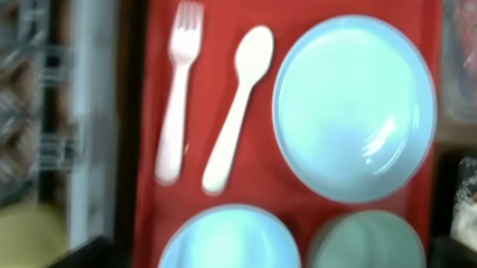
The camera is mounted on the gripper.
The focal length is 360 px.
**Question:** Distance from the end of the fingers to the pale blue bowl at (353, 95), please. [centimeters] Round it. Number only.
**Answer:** 30

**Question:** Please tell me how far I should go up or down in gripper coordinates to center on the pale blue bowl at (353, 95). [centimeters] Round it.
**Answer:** 7 down

